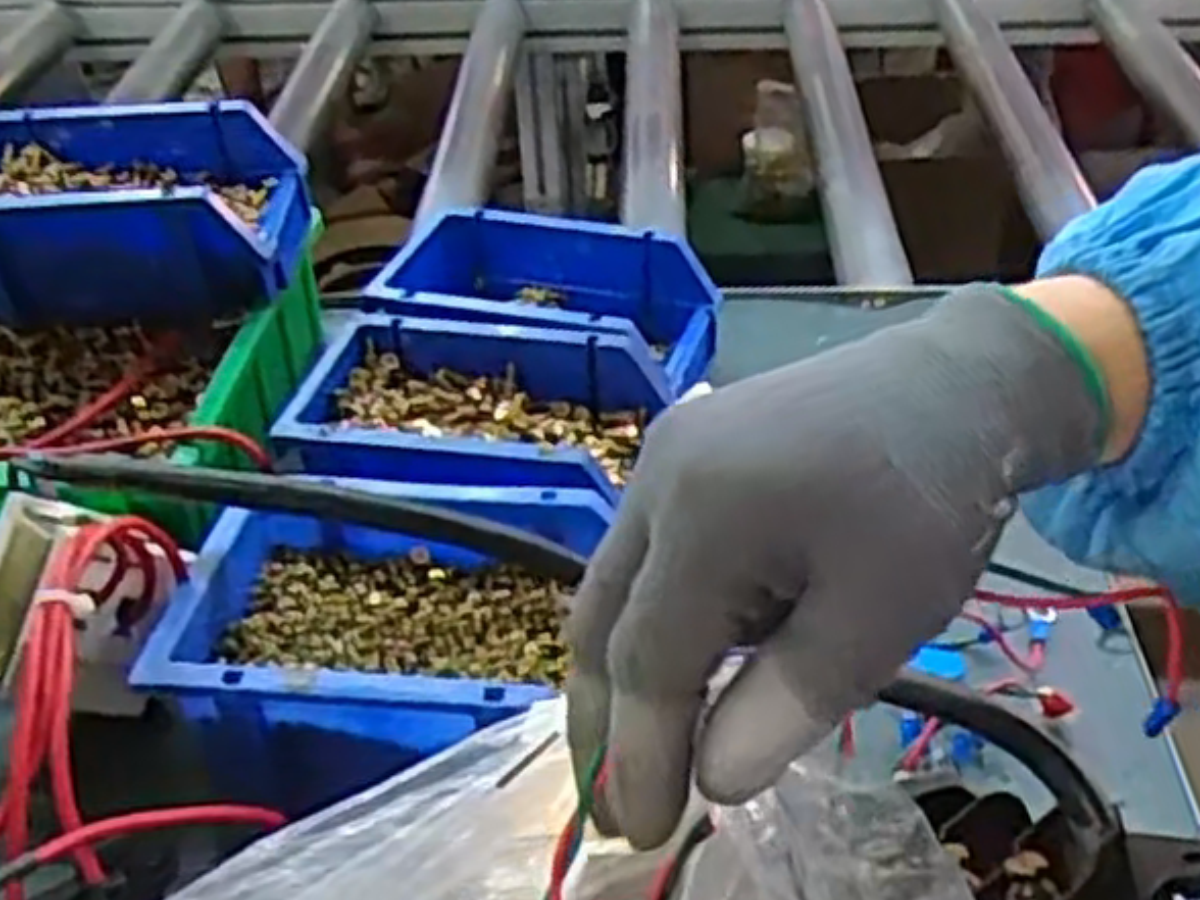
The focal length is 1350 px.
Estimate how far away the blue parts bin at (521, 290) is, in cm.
70.1
